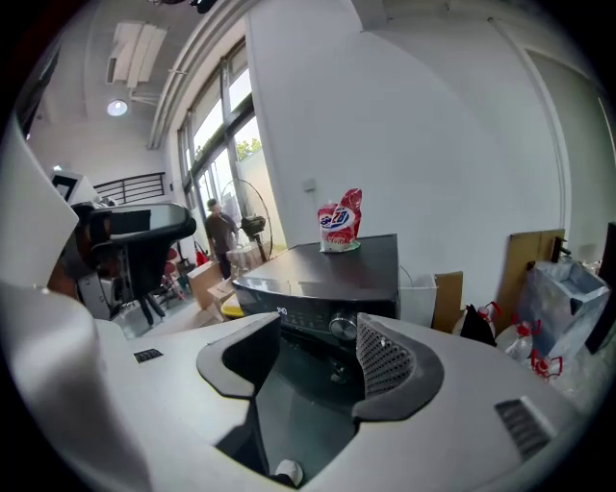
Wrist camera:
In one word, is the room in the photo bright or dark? Bright
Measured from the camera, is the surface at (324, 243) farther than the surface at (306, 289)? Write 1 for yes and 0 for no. 1
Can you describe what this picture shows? A gripper with two dark jaws faces a black appliance with a red and white packet on top, in a white-walled room with tall windows, a fan and a person in the background.
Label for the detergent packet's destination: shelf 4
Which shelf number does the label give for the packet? Shelf 4
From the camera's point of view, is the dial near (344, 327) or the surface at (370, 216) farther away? the surface at (370, 216)
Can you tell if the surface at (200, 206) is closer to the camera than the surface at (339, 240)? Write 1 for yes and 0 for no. 0
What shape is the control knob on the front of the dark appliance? The control knob is round.
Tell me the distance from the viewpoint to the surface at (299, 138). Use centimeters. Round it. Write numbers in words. ninety-seven centimetres
